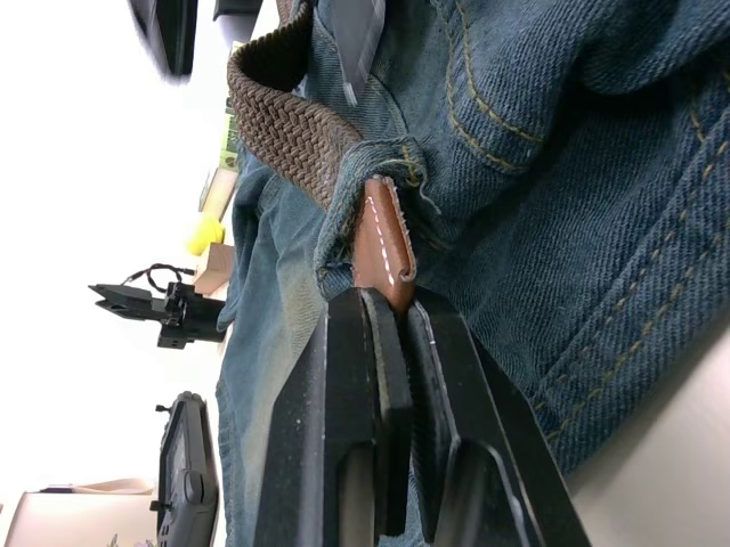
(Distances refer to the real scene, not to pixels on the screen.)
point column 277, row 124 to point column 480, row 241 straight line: 8.9 centimetres
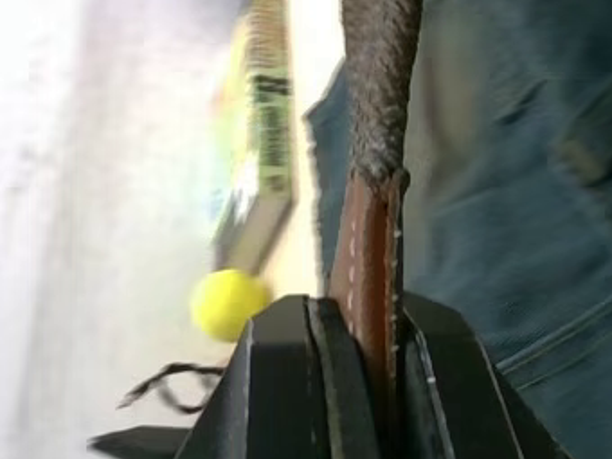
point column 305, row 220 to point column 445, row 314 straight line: 46.6 centimetres
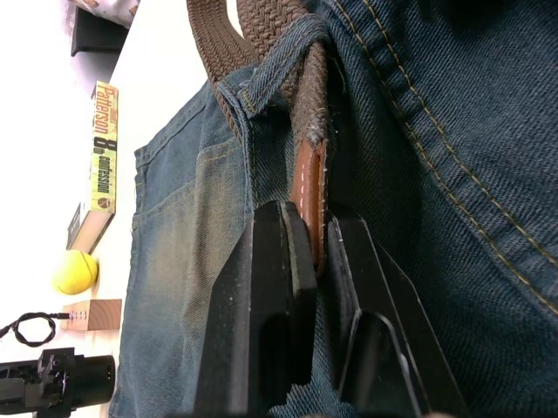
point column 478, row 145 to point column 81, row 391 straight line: 41.7 centimetres
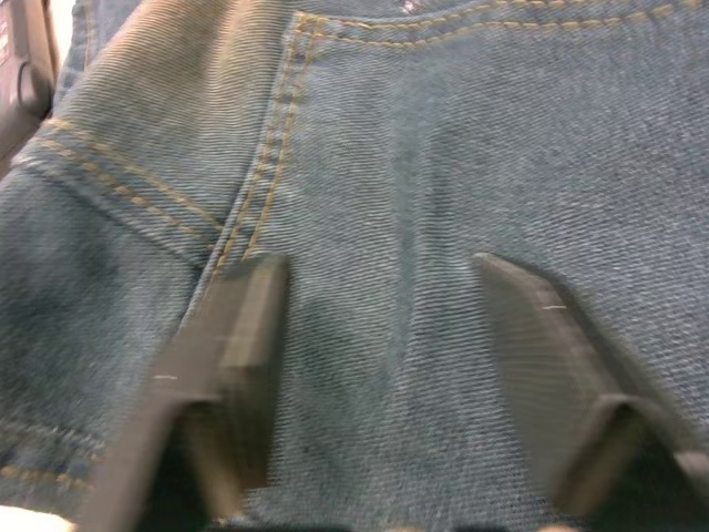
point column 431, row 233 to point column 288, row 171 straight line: 4.4 centimetres
